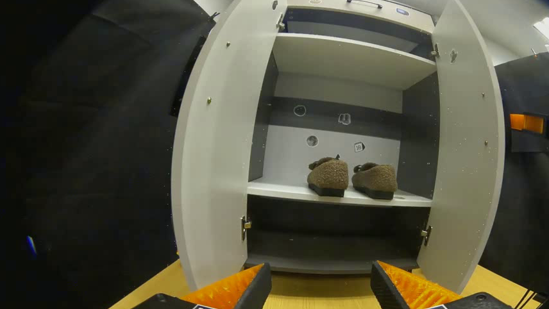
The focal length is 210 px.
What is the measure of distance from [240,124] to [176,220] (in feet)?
0.74

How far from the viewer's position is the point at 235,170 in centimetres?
36.1

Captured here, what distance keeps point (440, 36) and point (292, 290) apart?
93.4cm

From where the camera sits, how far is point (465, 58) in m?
0.27

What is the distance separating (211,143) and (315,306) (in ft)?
1.51

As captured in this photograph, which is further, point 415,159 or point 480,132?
point 415,159

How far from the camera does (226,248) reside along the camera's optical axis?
308 mm

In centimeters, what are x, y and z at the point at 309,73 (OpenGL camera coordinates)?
(10.7, 32.9, -66.9)

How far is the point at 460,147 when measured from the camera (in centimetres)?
30.0

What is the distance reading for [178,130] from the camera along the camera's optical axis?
19.0 centimetres

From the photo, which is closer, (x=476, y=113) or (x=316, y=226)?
(x=476, y=113)

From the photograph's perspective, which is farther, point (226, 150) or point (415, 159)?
point (415, 159)

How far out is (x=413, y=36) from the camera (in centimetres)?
46.8

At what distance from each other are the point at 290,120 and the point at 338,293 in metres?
0.62

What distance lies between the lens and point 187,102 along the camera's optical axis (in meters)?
0.19

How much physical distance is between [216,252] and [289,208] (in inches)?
15.83

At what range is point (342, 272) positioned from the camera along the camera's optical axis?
1.201 ft

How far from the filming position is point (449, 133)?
13.58 inches

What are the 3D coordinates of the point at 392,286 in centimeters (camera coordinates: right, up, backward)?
(6.7, -9.2, -8.4)

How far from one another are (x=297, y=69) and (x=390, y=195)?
54.8 centimetres

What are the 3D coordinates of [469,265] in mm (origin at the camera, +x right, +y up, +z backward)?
(337, -224, -183)
